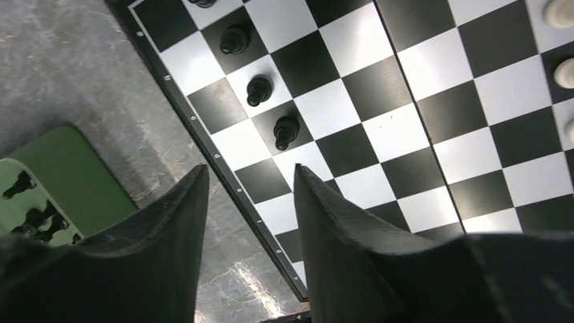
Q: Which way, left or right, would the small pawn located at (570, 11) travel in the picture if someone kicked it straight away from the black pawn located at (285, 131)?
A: right
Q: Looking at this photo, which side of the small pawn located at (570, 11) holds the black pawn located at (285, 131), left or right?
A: left
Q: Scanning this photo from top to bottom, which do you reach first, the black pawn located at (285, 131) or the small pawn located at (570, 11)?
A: the small pawn
